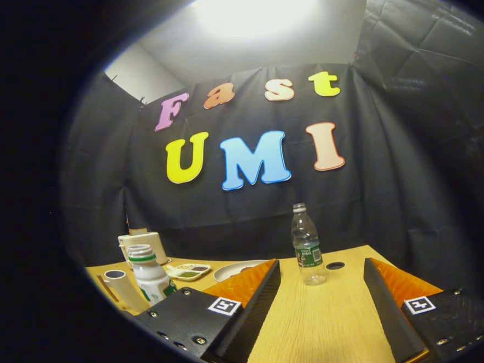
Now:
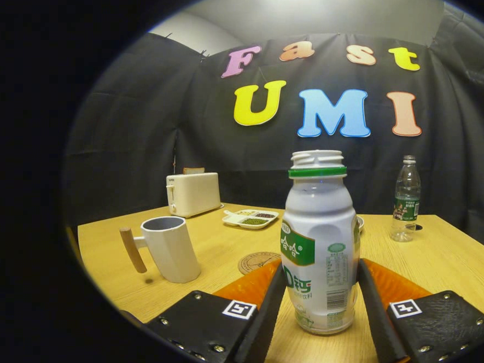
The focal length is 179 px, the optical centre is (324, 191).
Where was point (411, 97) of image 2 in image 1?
[330, 126]
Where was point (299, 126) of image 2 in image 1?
[223, 179]
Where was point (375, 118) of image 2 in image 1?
[295, 158]
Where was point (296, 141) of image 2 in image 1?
[223, 195]
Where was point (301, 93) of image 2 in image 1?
[221, 144]
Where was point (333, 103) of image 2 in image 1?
[252, 150]
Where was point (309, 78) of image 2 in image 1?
[229, 125]
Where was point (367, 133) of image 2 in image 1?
[288, 175]
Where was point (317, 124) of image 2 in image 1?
[239, 175]
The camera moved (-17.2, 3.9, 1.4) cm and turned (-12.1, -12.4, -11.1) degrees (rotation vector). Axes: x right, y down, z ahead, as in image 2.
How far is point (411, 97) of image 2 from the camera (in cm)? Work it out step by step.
Same point in image 1: (330, 126)
Lens distortion: too large to triangulate
Depth by eye ≈ 79.7 cm
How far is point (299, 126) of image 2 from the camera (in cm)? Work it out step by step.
Same point in image 1: (223, 179)
Lens distortion: too large to triangulate
Depth by eye ≈ 86.4 cm
